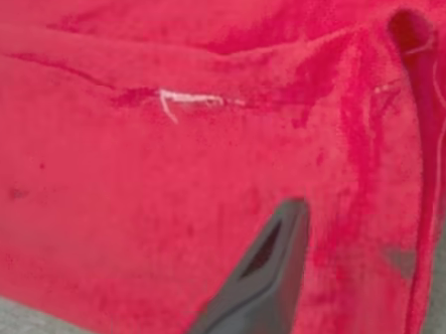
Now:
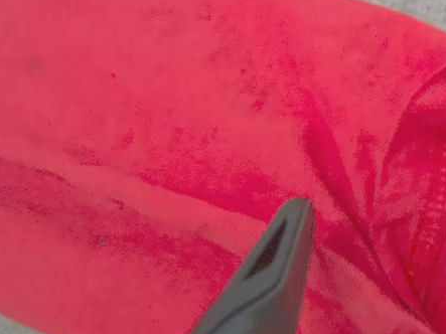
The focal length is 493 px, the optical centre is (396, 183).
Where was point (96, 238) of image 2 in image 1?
[22, 200]
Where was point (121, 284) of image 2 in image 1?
[51, 244]
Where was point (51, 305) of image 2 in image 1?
out of view
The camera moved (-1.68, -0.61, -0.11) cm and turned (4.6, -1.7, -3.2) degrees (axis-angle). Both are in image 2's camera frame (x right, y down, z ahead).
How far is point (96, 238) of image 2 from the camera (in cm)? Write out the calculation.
In image 1: (22, 200)
Lens distortion: too large to triangulate
Depth ≈ 15.1 cm
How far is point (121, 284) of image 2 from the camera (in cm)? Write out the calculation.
In image 1: (51, 244)
Lens distortion: small
Corrected for the turn = (51, 244) rotated by (-4.6, 1.7, 3.2) degrees = (65, 264)
Shift in x = 65 - 121 = -56 px
Pixels from centre = 65 - 396 = -331 px
Depth = (focal length * move right - pixels from centre * move ahead) / shift = (493 * (-1.68) - (-331) * (-0.11)) / (-56) = (-828.24 - 36.41) / (-56) = -864.65 / (-56) = 15.4 cm
